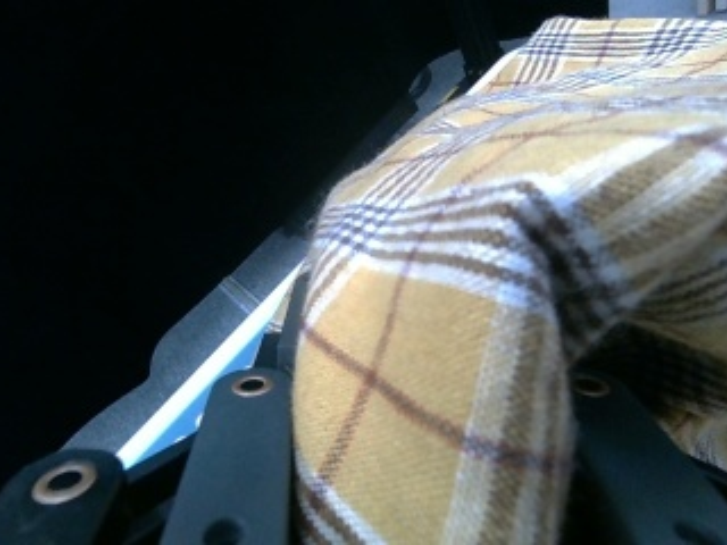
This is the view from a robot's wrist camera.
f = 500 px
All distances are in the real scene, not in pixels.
**Question:** Distance between pixel (410, 303) and pixel (262, 321) please
**Answer:** about 19.0 cm

**Question:** What's the distance to pixel (244, 334) from the camera position?
**Answer:** about 24.1 cm

**Question:** How far is pixel (303, 382) from me, looking through this camera?
**Answer:** about 7.0 cm

**Question:** what depth is pixel (151, 509) at
**Answer:** about 6.8 cm

**Question:** Could you work out the distance between pixel (346, 398) and pixel (151, 509)?
**Answer:** about 3.3 cm

**Question:** how far away is pixel (346, 398) from the camera in this shot
**Answer:** about 6.3 cm

**Question:** From the viewpoint of this shot, is pixel (262, 321) under 35 cm away?
**Answer:** yes

